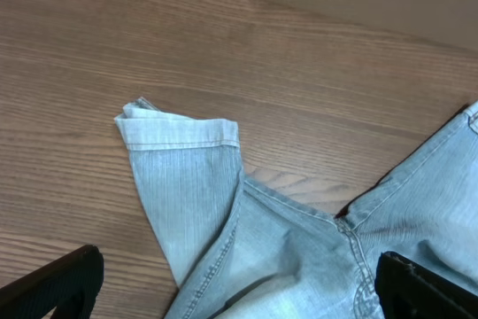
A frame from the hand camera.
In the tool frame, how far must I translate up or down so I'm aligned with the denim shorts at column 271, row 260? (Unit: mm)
Shift 177 mm down.
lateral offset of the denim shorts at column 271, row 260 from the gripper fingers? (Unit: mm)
34 mm right, roughly.
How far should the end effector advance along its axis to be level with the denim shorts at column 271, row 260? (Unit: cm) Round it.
17 cm more.
